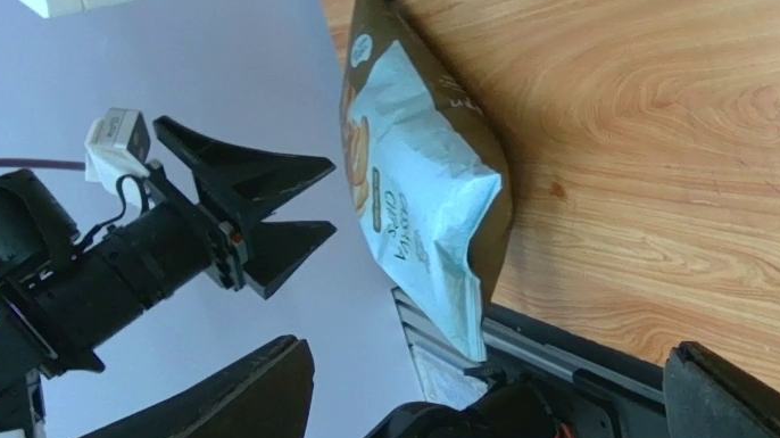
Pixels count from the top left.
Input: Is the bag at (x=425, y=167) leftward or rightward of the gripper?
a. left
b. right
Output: a. left
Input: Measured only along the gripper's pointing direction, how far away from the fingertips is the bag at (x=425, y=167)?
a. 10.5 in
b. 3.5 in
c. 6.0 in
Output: a. 10.5 in
